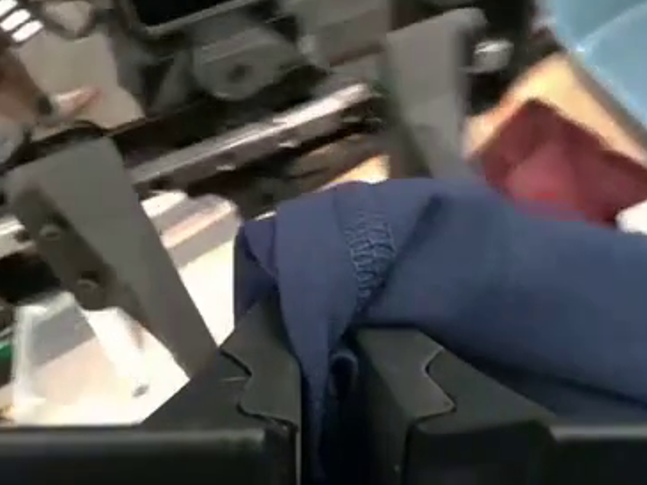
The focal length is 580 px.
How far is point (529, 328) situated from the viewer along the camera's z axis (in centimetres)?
10.2

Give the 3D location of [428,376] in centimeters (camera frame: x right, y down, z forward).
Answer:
(1.2, 1.6, 7.0)

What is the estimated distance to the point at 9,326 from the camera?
720 mm

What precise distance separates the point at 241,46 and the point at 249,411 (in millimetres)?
125

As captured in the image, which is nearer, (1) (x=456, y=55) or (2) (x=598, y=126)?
(1) (x=456, y=55)

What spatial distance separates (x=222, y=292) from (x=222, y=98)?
0.453m

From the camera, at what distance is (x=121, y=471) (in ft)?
0.113

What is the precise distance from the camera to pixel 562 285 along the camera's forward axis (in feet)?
0.343

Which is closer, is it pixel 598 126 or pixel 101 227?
pixel 101 227

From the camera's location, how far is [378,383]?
0.227ft

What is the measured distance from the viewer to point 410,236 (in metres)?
0.095

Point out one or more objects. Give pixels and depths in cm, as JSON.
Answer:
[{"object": "navy garment", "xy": [366, 250], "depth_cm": 9.0}, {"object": "maroon cloth", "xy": [576, 161], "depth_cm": 47.6}]

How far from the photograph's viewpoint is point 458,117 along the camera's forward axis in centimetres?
15.2

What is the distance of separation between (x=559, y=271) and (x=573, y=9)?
485mm

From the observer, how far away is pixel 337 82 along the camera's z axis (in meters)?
0.178

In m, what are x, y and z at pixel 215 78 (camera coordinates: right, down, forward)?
(-0.031, -0.047, 0.160)

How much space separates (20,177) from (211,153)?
0.053 meters

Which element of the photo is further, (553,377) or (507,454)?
(553,377)
